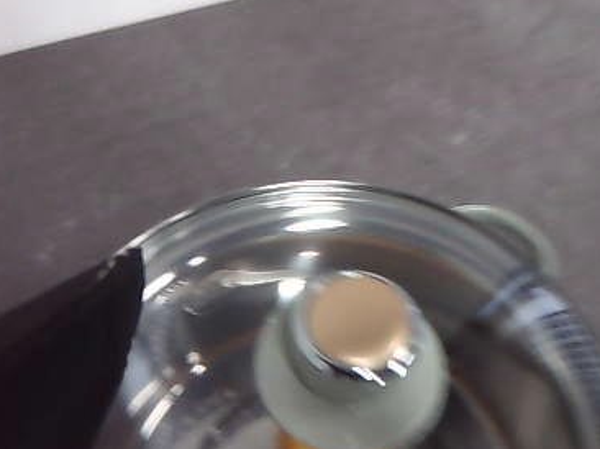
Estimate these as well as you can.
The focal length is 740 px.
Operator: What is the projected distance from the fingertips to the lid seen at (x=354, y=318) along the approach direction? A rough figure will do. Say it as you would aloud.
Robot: Four inches
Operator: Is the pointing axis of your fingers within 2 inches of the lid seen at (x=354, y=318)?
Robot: No
